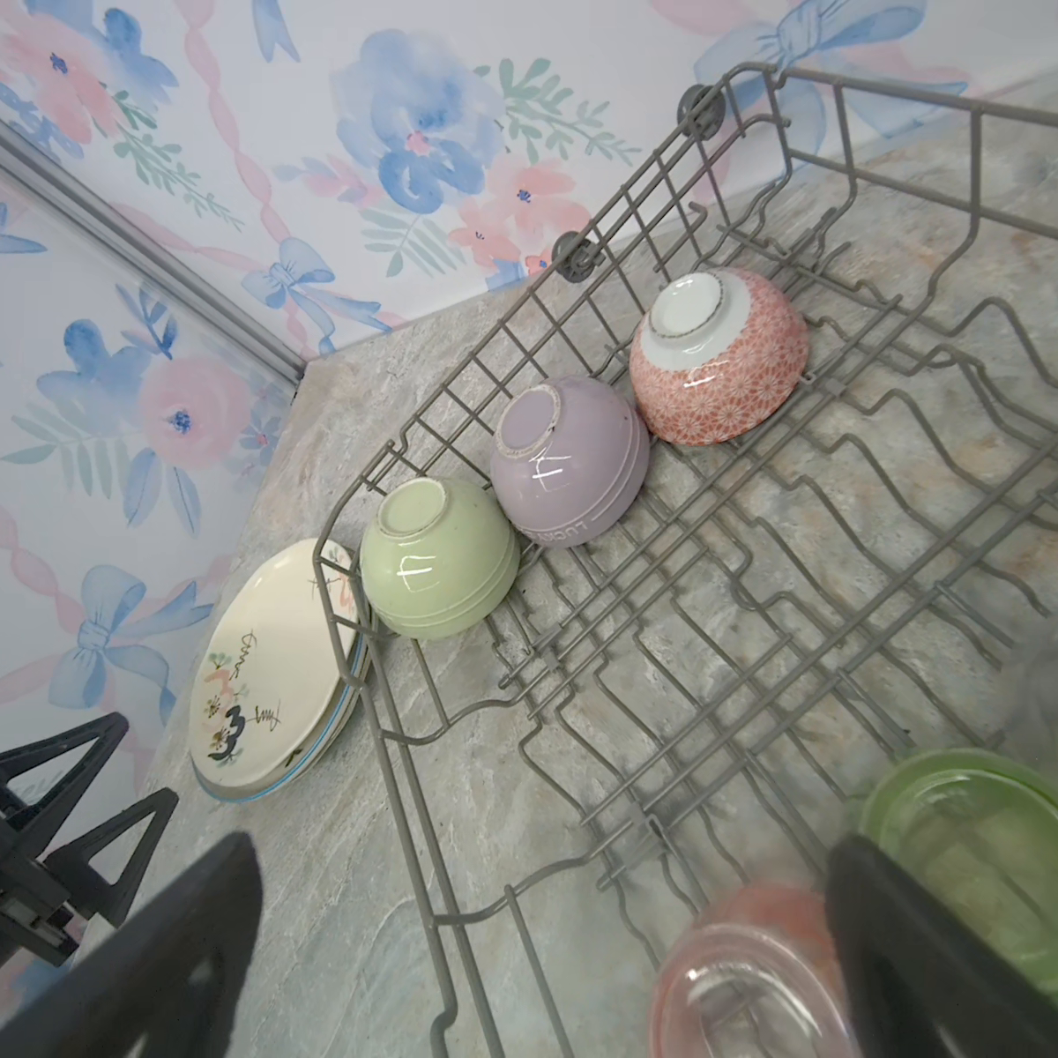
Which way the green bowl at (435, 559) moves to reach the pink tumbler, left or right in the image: right.
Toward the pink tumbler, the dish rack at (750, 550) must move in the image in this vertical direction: down.
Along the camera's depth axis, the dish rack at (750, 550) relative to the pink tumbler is farther.
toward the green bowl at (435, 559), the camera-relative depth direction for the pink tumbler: farther
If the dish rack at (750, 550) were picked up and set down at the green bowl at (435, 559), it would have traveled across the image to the left.
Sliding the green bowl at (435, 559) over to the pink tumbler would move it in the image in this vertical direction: down.
